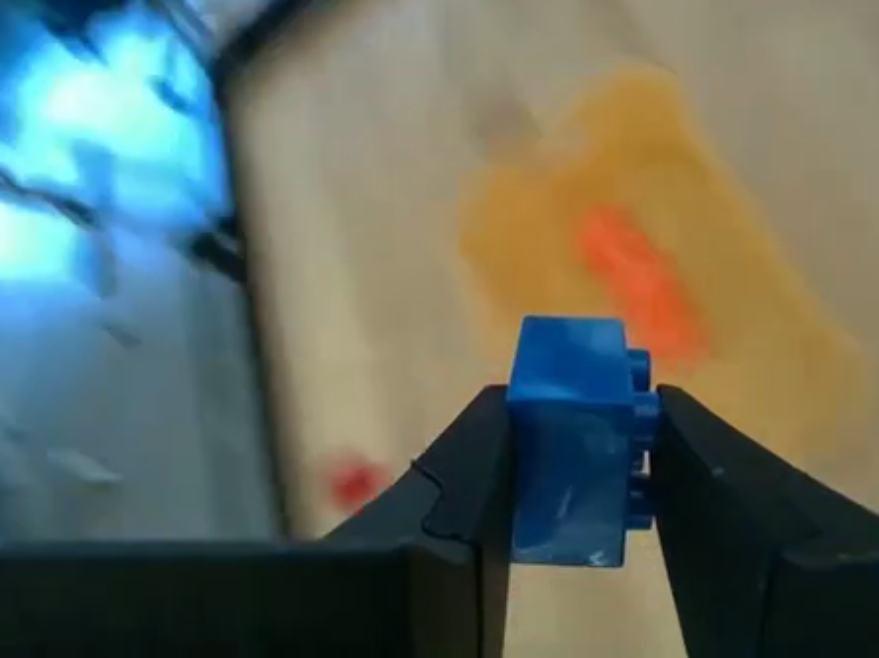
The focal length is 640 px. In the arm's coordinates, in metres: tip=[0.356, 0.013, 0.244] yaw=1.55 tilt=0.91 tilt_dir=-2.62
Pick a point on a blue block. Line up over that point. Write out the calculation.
Blue block: pixel (576, 440)
Where the gripper would land: (584, 420)
Error right in the image ≈ 0.005 m
Error up in the image ≈ -0.006 m
Image right, in the arm's axes = (cos(yaw), sin(yaw)) = (cos(1.55), sin(1.55)) = (0.021, 1.000)
Image up, in the arm's axes = (-sin(yaw), cos(yaw)) = (-1.000, 0.021)
Move = error right × image right + error up × image up = 0.005 × (0.021, 1.000) + (-0.006) × (-1.000, 0.021) = (0.006, 0.005) m
Target = tip + move = (0.356, 0.013) + (0.006, 0.005) = (0.362, 0.018) m
Length of the move = √(0.006² + 0.005²) = 0.008 m
Lined up already (within 0.02 m)? 0.008 < 0.02, so yes
